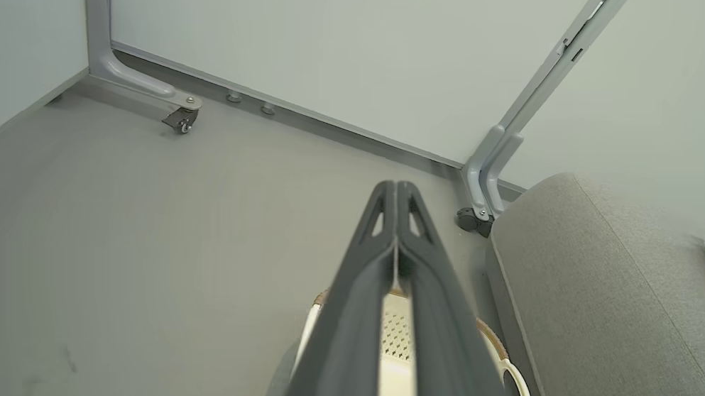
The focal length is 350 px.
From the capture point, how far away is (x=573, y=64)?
78.5 cm

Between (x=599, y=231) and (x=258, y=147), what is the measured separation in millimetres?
720

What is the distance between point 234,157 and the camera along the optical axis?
80.0 cm

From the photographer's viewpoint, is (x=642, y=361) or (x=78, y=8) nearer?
(x=642, y=361)

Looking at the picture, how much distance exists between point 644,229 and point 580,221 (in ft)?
0.308

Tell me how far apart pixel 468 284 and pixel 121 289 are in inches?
25.49

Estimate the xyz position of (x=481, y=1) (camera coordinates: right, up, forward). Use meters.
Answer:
(0.277, 0.426, 0.701)

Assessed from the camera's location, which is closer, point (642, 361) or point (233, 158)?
point (642, 361)

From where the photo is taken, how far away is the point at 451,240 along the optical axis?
866mm

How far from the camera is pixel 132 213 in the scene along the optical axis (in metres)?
0.625

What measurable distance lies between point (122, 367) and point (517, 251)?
64.6cm

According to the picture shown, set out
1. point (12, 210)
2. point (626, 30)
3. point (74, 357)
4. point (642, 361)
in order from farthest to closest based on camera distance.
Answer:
point (626, 30)
point (12, 210)
point (74, 357)
point (642, 361)

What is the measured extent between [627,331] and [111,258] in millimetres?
742

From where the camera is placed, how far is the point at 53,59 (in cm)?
59.0

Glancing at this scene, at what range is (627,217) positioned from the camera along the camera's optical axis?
531 mm

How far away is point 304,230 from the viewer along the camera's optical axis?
73.1 cm

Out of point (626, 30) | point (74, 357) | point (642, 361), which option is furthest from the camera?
point (626, 30)

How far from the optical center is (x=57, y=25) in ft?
1.862

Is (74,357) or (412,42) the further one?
(412,42)

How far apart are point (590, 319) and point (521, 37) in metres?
0.614

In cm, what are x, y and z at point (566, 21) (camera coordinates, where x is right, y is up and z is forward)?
(48.5, 40.1, 71.8)

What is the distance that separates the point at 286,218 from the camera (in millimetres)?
733

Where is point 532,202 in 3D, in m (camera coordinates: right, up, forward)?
(0.355, -0.010, 0.661)
